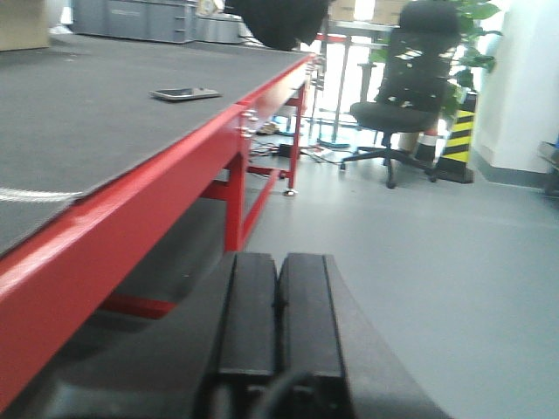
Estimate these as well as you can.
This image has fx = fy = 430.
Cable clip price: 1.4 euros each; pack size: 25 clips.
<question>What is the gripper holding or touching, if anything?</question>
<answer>Nothing</answer>
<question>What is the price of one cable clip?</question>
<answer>One cable clip costs 1.4 euros.</answer>
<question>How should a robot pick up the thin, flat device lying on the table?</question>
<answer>Grip it gently by its opposite edges and avoid pressing on its flat face.</answer>
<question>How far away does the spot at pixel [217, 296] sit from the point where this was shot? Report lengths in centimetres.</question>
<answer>9.9</answer>
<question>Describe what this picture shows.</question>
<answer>A gripper's dark fingers point out over a grey floor beside a red-framed table with a phone on it, with a black office chair, a plant and a yellow-and-black striped post in the background.</answer>
